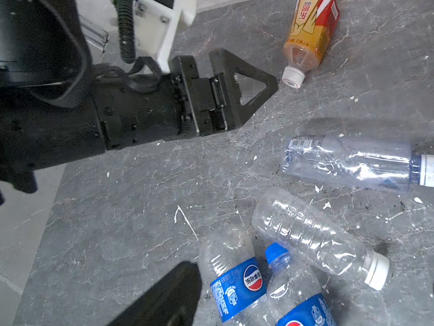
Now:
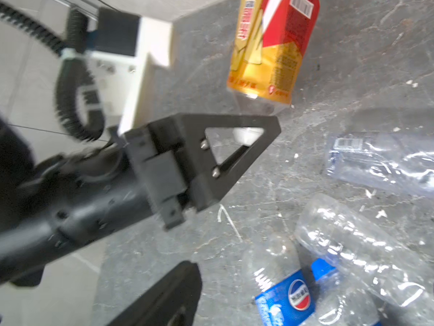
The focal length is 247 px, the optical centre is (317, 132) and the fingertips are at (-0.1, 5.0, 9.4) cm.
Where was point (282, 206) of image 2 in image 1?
[240, 203]
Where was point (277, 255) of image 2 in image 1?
[233, 248]
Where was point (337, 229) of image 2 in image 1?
[289, 218]
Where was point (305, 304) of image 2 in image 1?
[258, 285]
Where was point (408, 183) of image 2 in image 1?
[346, 175]
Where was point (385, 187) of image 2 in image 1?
[329, 179]
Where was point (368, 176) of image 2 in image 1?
[316, 171]
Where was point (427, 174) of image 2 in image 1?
[360, 167]
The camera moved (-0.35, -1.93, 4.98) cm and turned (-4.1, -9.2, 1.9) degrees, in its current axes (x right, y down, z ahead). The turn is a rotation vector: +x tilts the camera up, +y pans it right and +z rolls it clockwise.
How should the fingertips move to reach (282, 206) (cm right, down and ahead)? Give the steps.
Same point in image 1: (240, 203)
Lens distortion: small
With the camera's turn undone = (240, 203) rotated by (4.1, 9.2, -1.9) degrees = (285, 184)
Shift in y = 184 − 206 = -22 px
Pixels from centre = 184 − 132 = 52 px
Depth = (focal length × move down − pixels from centre × move ahead) / shift = (247 × (-1.93) − 52 × 4.98) / (-22) = (-476.71 − 258.96) / (-22) = -735.67 / (-22) = 33.4 cm
Right of the camera ≈ -4.7 cm
Down from the camera ≈ 9.3 cm
Offset = (right, down, depth) − fingertips = (-4.7, 9.3, 33.4) − (-0.1, 5.0, 9.4) = (-4.6, 4.3, 24.0) cm
Between the fingers? no
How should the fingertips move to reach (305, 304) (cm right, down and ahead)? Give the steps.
Same point in image 1: (258, 285)
Lens distortion: small
With the camera's turn undone = (258, 285) rotated by (4.1, 9.2, -1.9) degrees = (305, 260)
Shift in y = 260 − 304 = -44 px
Pixels from centre = 260 − 132 = 128 px
Depth = (focal length × move down − pixels from centre × move ahead) / shift = (247 × (-1.93) − 128 × 4.98) / (-44) = (-476.71 − 637.44) / (-44) = -1114.15 / (-44) = 25.3 cm
Right of the camera ≈ -1.2 cm
Down from the camera ≈ 16.5 cm
Offset = (right, down, depth) − fingertips = (-1.2, 16.5, 25.3) − (-0.1, 5.0, 9.4) = (-1.1, 11.5, 15.9) cm
Between the fingers? no
